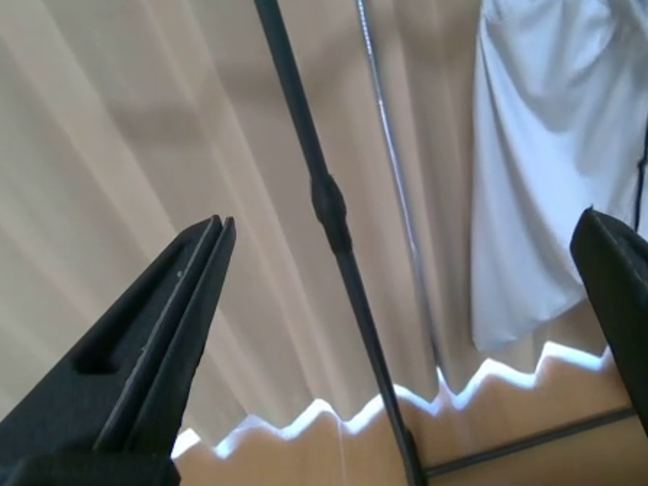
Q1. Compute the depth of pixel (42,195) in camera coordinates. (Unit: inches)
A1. about 31.1 inches

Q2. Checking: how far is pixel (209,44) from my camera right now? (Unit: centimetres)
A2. about 64.2 centimetres

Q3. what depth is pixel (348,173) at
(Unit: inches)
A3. about 32.2 inches

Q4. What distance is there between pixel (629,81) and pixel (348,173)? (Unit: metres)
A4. about 0.450 metres

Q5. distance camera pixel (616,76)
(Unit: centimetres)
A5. about 46.6 centimetres

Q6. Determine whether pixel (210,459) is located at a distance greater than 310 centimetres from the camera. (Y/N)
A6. N

